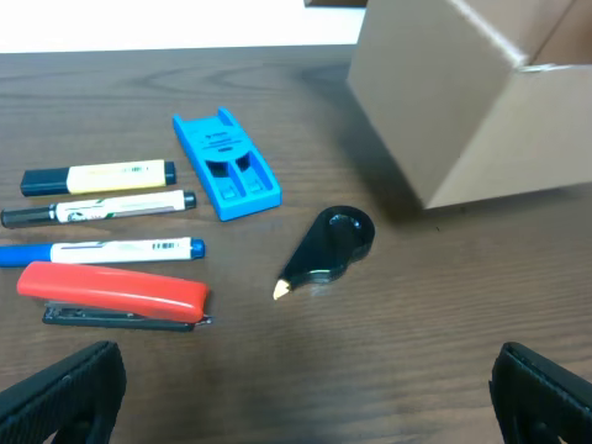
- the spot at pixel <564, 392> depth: 69 mm
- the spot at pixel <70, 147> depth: 380 mm
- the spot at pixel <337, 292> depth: 276 mm
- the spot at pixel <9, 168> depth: 354 mm
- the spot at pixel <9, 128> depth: 397 mm
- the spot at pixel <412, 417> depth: 218 mm
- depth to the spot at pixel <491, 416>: 220 mm
